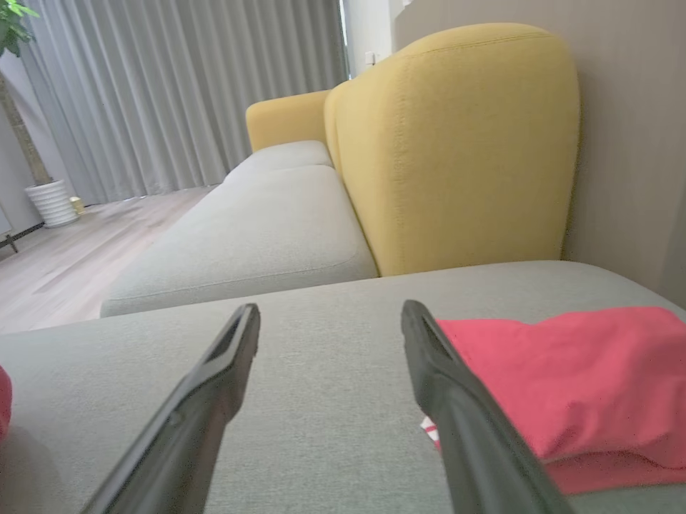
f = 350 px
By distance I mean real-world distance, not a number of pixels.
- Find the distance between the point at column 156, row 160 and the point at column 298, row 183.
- 10.2 feet.
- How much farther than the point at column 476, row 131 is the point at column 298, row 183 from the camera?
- 2.3 feet.
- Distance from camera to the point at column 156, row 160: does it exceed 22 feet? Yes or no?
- No.
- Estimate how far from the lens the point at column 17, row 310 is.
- 4.8 feet.
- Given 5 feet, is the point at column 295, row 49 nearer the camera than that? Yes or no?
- No.
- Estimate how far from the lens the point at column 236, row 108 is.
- 11.7 feet.
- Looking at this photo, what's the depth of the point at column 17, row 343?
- 1.5 feet.
